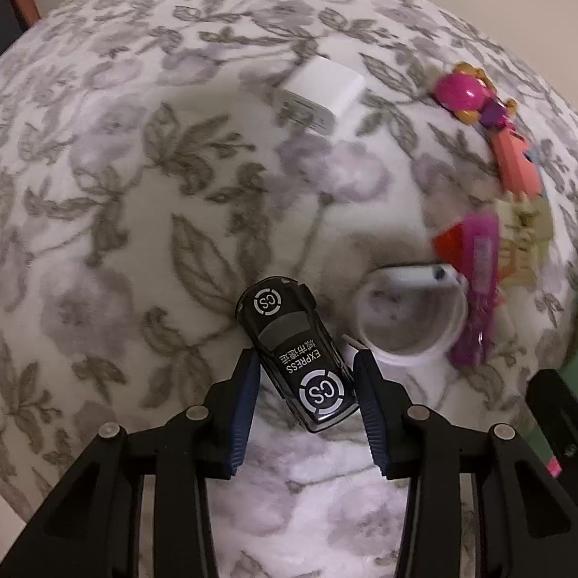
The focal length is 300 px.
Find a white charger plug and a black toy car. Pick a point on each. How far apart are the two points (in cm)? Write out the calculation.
White charger plug: pixel (322, 88), depth ≈ 15.1 cm
Black toy car: pixel (303, 363), depth ≈ 11.2 cm
Difference across the image ≈ 14.8 cm
Depth difference = 15.1 - 11.2 = 3.9 cm
Distance = sqrt(difference across the image^2 + depth difference^2) = sqrt(14.8^2 + 3.9^2) = 15.3 cm
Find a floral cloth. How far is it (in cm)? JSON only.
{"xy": [118, 177], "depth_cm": 15.8}
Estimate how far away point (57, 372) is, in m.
0.130
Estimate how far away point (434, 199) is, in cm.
16.7
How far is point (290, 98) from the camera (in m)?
0.151
